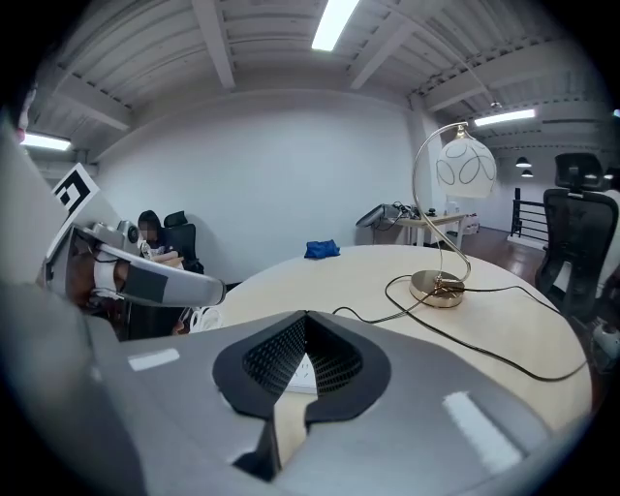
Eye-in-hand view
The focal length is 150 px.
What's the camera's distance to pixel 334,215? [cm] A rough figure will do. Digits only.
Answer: 180
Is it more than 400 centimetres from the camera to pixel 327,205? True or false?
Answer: False
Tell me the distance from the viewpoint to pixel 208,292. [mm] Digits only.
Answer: 97
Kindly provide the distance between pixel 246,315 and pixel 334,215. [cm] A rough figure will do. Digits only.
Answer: 163
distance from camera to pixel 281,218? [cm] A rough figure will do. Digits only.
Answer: 167
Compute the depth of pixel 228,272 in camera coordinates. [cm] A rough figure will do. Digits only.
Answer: 165
